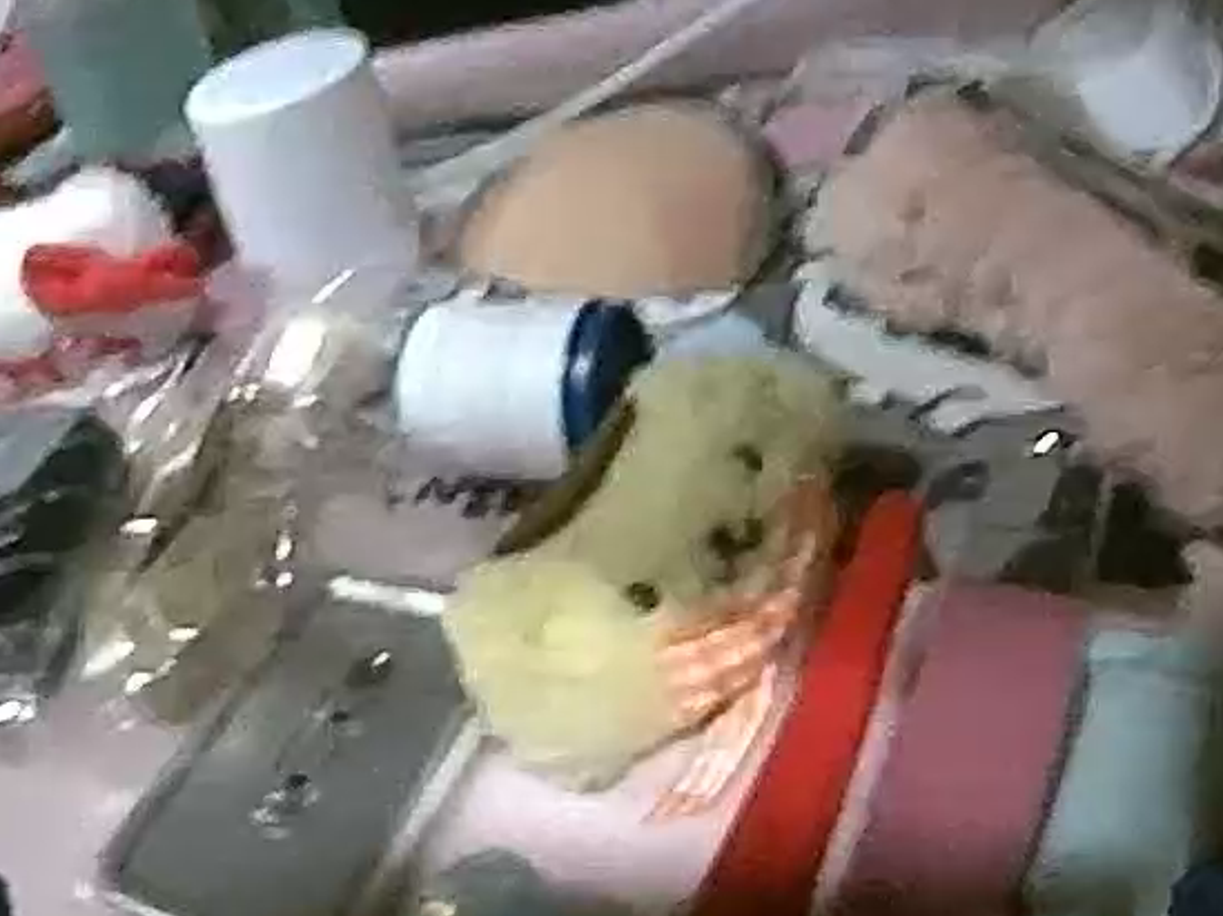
### If someone wrongly assumed the white cylinder near (292,125) and the yellow plush chick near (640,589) were equally far from the camera, would they overestimate or underestimate how big the yellow plush chick is compared with the white cylinder near (292,125)?
overestimate

### If a wiper moved rightward across the whole photo, which would it pass later, the white cylinder near (292,125) or the yellow plush chick?
the yellow plush chick

### Split the photo with one vertical cut so the yellow plush chick and the white cylinder near (292,125) land in different parts: is the yellow plush chick in the right or left part?
right

### Which side of the photo, top or bottom, should a crop start from so that the yellow plush chick disappears before the white cylinder near (292,125)?
bottom

